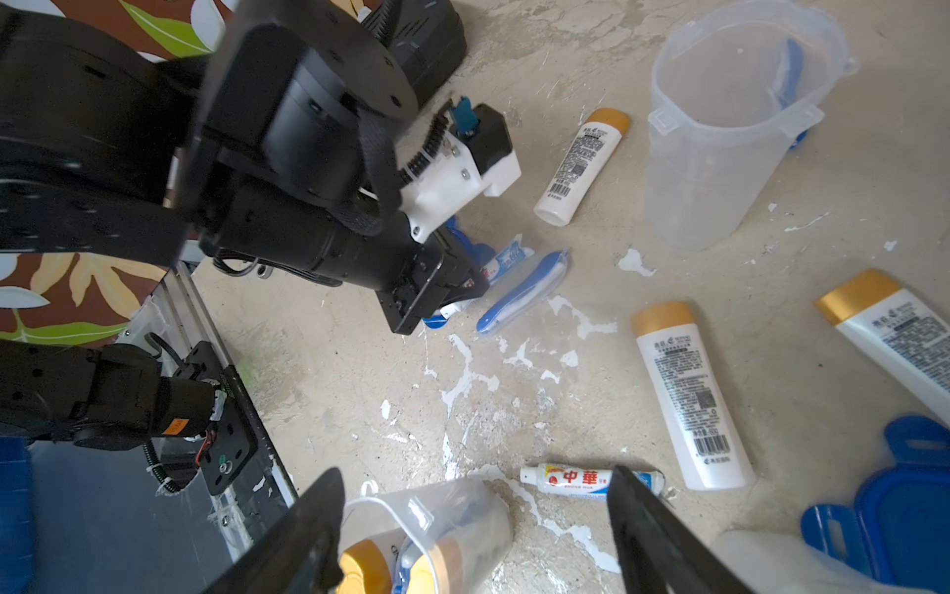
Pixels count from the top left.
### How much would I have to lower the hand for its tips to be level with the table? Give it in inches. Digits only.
7.9

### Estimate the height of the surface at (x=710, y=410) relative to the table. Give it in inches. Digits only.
1.0

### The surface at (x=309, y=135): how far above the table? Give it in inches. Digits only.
9.0

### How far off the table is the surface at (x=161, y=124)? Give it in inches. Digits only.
9.8

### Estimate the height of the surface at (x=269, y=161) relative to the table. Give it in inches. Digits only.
8.9

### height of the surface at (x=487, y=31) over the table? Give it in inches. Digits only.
0.0

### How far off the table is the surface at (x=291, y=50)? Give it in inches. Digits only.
9.8

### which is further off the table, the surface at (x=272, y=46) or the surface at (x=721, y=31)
surface at (x=272, y=46)

